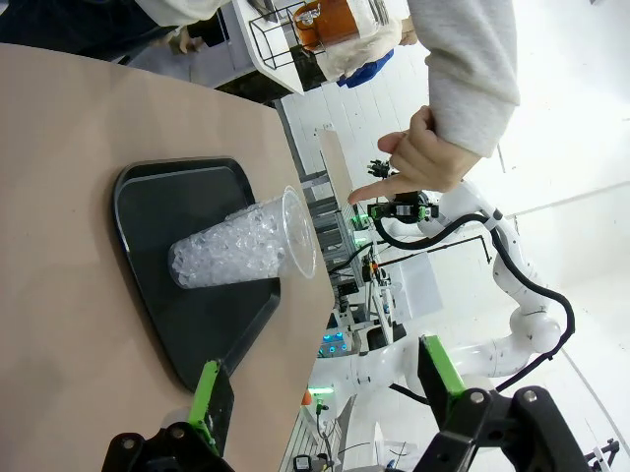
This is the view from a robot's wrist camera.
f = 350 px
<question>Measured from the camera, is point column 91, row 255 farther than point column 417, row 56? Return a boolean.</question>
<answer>false</answer>
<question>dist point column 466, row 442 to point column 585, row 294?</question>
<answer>5.09 metres</answer>
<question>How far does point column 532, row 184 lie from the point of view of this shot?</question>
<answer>3.74 metres</answer>
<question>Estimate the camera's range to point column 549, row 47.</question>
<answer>3.10 metres</answer>
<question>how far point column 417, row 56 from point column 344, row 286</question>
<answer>2.84 metres</answer>
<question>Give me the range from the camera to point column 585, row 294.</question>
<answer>3.80 metres</answer>
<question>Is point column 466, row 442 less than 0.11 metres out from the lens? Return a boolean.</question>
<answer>true</answer>
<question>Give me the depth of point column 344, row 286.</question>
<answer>2.80 metres</answer>
